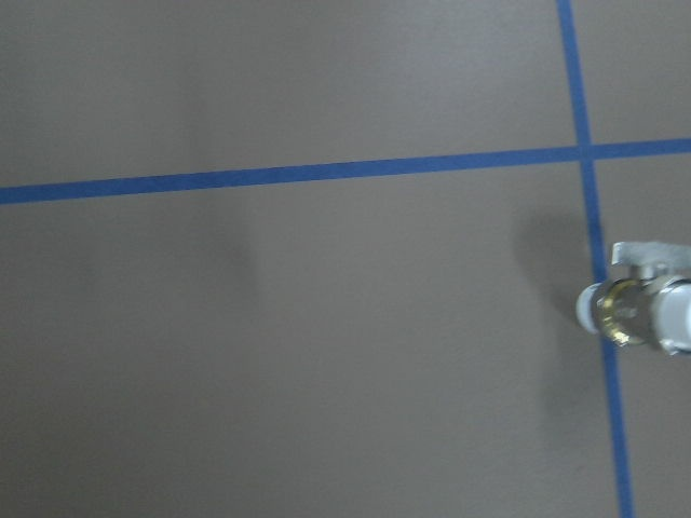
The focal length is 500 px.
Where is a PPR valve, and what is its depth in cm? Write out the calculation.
Pixel: (641, 308)
Endpoints: (633, 242), (633, 344)
Size in pixels = 344 − 242 = 102 px
Real size ≈ 5.5 cm
Depth = focal length × real size / size in pixels = 500 × 5.5 / 102 = 27.0 cm
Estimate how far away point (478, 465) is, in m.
0.319
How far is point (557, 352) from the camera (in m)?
0.324
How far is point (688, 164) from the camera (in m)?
0.332
